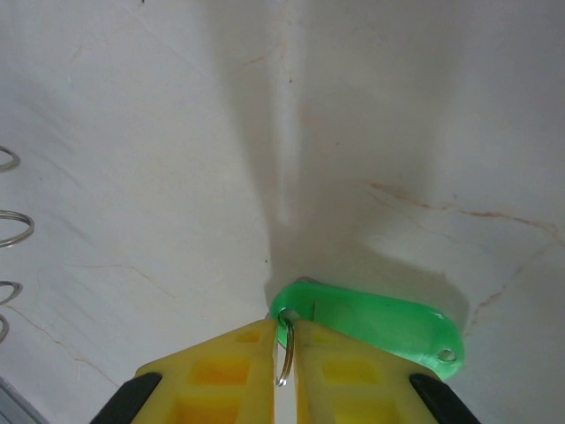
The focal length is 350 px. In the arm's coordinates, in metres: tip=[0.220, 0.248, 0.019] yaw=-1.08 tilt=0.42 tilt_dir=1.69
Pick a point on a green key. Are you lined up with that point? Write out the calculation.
Green key: at (372, 321)
Spot straight below the gripper: (295, 321)
Gap right in the picture ≈ 0.021 m
Gap up in the picture ≈ 0.008 m
Picture right, in the arm's axes = (cos(yaw), sin(yaw)) = (cos(-1.08), sin(-1.08)) = (0.471, -0.882)
Picture up, in the arm's axes = (-sin(yaw), cos(yaw)) = (0.882, 0.471)
Move = gap right × picture right + gap up × picture up = 0.021 × (0.471, -0.882) + 0.008 × (0.882, 0.471) = (0.017, -0.015) m
Target = tip + move = (0.220, 0.248) + (0.017, -0.015) = (0.237, 0.233) m
Distance to move = √(0.017² + (-0.015)²) = 0.023 m
Lined up (within 0.02 m)? 0.023 ≥ 0.02, so no
